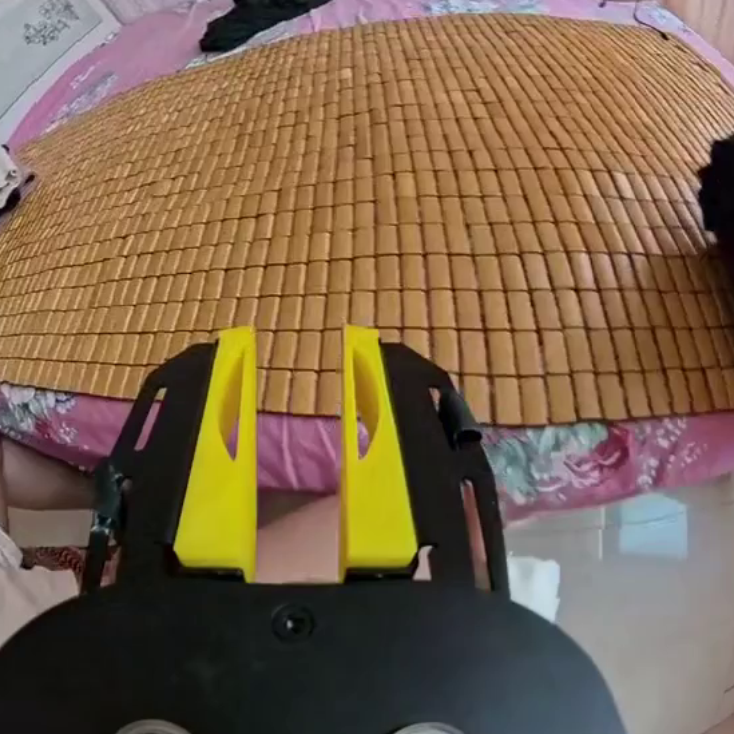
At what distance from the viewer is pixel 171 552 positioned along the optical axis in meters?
0.06

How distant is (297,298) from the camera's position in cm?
36.7

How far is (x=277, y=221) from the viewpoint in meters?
0.41

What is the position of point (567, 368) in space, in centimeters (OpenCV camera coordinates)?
(17.6, 0.4, 31.1)

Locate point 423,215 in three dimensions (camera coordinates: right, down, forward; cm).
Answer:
(6.4, -16.0, 38.6)

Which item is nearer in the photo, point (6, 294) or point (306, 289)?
point (306, 289)

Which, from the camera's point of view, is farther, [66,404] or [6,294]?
[6,294]

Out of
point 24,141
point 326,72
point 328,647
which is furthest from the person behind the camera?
point 24,141

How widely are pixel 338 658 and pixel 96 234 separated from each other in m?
0.65

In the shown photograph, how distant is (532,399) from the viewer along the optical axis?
1.004 ft

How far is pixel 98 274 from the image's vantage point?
43.0 centimetres

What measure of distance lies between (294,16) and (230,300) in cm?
91.2

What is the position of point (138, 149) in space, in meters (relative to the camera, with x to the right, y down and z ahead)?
(-0.425, -0.417, 0.550)

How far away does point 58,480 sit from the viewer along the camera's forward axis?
540 millimetres

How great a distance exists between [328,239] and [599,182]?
0.34 m

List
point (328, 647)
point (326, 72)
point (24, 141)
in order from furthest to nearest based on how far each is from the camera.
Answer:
point (24, 141) > point (326, 72) > point (328, 647)

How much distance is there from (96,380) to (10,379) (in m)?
0.20

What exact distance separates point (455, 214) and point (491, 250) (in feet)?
0.19

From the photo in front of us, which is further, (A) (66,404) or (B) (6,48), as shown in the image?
(B) (6,48)

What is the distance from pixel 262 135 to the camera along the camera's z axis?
0.49 meters

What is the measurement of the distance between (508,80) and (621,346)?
0.46 m

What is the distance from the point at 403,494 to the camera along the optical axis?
74 mm

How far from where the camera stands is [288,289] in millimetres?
372
